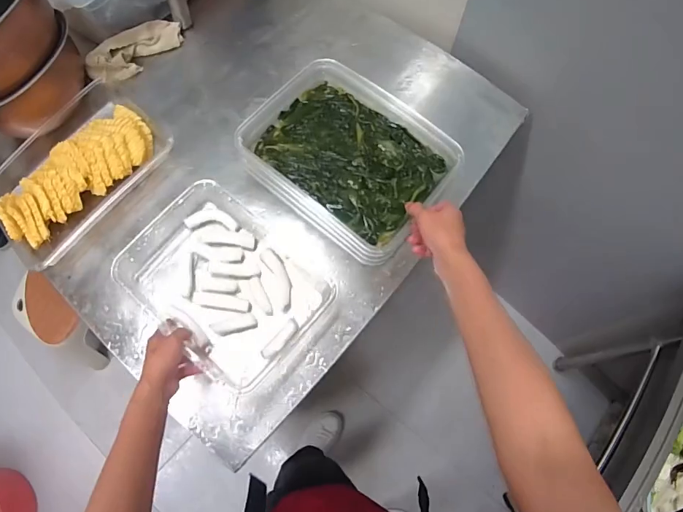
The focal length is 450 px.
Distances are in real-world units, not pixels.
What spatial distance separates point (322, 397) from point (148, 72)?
3.425 feet

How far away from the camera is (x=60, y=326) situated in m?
1.06

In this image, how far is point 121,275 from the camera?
1.852 ft

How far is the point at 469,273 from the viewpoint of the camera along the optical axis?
431mm

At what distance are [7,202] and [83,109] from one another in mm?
233

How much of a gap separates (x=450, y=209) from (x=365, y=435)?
973mm

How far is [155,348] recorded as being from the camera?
48.9cm

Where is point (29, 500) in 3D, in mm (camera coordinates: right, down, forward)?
(-1003, 802, 1037)

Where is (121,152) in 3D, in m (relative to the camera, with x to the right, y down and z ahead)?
(-0.338, -0.168, 0.626)

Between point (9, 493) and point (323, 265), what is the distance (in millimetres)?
1283

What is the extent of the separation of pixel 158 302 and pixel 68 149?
0.30m

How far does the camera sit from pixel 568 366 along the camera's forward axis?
1358mm

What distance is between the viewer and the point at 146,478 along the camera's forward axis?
1.185ft

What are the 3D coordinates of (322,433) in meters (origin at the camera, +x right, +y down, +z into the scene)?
(-0.048, 0.514, 1.230)

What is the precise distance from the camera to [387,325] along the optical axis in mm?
1267

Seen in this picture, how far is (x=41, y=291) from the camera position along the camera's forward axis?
3.546 feet

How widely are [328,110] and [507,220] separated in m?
0.73

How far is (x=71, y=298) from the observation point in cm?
60.4
